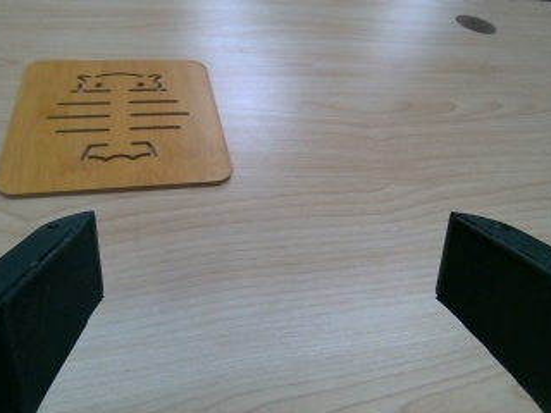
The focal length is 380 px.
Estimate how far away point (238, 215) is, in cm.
22.3
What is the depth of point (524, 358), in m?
0.070
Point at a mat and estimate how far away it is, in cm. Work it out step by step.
Pixel: (112, 124)
Edge pixels: (9, 129), (219, 117)
Span in pixels = √((219 − 9)² + (129 − 117)²) = 210 px
True span ≈ 13.9 cm
Distance = focal length × true span ÷ span in pixels = 380 × 13.9 ÷ 210 = 25.2 cm
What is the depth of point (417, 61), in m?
0.376
